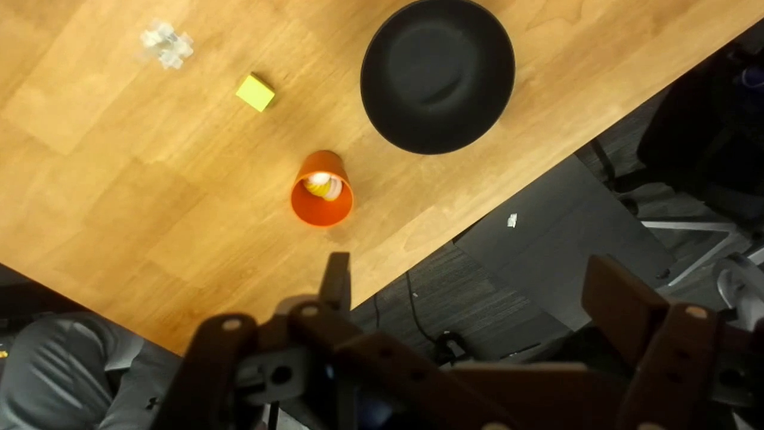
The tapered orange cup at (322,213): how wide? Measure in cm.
8 centimeters
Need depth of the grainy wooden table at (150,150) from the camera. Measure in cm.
56 centimeters
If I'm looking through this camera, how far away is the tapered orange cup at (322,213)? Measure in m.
0.56 meters
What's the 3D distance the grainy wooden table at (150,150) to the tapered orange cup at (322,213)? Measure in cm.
23 centimeters
